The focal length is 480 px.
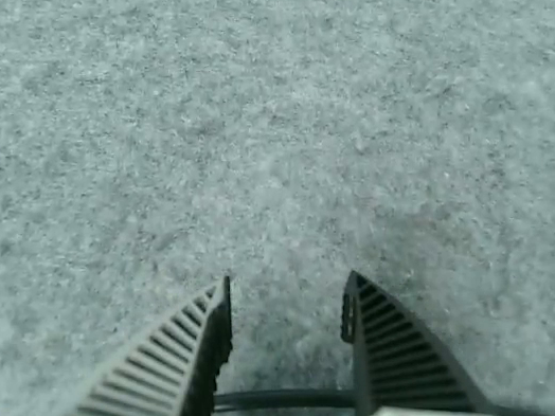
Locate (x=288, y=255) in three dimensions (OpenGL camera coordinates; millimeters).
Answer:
(4, -19, -188)

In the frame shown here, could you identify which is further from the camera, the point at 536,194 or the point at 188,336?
the point at 536,194

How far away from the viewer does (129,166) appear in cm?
19.5

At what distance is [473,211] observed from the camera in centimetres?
20.9

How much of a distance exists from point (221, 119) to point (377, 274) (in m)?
0.095

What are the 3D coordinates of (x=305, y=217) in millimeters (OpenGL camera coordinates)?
(12, -4, -196)

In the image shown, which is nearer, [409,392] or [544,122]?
[409,392]

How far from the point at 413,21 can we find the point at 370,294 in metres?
0.191

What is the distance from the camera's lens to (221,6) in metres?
0.243

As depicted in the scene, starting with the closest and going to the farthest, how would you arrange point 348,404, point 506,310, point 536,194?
point 348,404, point 506,310, point 536,194

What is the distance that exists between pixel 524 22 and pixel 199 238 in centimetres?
22.4

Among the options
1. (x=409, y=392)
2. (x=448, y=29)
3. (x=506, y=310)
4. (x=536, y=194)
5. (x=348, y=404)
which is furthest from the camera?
(x=448, y=29)

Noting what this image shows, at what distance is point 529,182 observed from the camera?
22.0cm

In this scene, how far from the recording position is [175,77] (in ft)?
0.716

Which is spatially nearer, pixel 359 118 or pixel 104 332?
pixel 104 332

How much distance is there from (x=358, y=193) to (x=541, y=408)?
105 mm

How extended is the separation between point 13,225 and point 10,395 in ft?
0.197

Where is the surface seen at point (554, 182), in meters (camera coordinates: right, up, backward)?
(0.129, 0.012, -0.222)

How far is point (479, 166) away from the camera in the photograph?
0.220m

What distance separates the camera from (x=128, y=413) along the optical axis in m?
0.082

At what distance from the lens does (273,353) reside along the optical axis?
0.170 m

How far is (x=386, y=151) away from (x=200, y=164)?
0.084 m

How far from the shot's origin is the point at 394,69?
9.47 inches
